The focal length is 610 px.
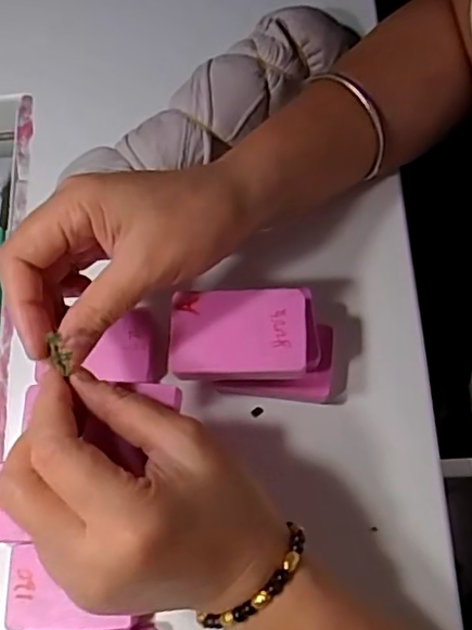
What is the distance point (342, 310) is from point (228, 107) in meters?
0.140

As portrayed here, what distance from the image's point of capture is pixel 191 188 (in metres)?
0.285

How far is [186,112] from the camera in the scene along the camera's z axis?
1.215 ft

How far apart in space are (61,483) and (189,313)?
125mm

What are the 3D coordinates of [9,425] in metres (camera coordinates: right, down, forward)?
(-0.137, 0.067, 0.369)

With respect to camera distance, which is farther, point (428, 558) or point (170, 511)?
point (428, 558)

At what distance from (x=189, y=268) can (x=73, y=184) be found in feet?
0.205

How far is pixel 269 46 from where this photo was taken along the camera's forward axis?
0.390m

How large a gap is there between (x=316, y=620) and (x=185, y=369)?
132 millimetres

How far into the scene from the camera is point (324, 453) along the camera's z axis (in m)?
0.348

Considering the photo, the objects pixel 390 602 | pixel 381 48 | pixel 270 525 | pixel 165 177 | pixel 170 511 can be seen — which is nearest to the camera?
pixel 170 511

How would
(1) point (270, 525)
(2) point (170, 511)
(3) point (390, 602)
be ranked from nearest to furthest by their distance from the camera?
(2) point (170, 511)
(1) point (270, 525)
(3) point (390, 602)

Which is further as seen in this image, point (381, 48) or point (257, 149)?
point (381, 48)

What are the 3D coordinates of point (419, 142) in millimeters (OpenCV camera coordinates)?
(111, -104, 372)

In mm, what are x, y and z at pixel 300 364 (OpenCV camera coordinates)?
(32, 25, 309)

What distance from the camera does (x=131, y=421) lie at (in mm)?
252

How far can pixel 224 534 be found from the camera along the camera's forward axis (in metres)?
0.234

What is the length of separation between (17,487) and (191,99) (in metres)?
0.246

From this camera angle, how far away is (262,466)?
1.132ft

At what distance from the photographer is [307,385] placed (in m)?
0.341

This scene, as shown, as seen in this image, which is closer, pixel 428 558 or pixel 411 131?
pixel 428 558

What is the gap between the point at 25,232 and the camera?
0.879 ft

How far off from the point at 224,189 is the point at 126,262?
58 millimetres
